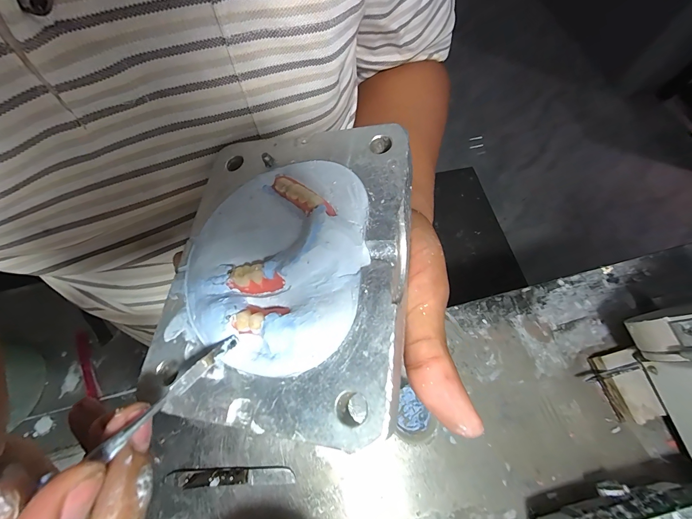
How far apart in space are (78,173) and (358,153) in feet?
0.502

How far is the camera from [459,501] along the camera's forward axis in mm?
384

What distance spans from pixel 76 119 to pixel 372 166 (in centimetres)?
14.4

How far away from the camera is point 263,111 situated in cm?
18.4

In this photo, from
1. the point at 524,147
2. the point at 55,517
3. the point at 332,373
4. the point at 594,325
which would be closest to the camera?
the point at 55,517

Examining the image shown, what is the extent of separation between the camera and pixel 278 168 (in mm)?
162

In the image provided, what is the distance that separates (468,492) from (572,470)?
14.1 cm

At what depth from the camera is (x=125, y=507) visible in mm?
88

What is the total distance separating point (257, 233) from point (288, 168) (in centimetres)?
3.9

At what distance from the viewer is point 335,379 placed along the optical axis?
0.111m

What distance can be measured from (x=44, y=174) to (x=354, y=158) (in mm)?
160

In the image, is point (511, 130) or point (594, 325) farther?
point (511, 130)

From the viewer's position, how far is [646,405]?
16.02 inches

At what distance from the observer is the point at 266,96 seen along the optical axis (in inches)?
7.04

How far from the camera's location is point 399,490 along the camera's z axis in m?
0.388

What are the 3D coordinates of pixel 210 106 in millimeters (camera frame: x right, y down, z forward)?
(-76, -86, 172)

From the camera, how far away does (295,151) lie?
16.4 cm

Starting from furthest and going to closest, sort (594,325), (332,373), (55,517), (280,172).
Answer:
(594,325)
(280,172)
(332,373)
(55,517)

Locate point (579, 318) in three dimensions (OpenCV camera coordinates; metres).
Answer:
(0.359, 0.090, 0.473)

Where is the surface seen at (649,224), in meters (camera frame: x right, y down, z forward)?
(1.378, -0.158, 1.399)

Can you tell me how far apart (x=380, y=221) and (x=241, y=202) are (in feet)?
0.246

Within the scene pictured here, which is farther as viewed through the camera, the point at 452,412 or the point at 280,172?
the point at 280,172

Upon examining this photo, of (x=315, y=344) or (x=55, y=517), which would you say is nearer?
(x=55, y=517)
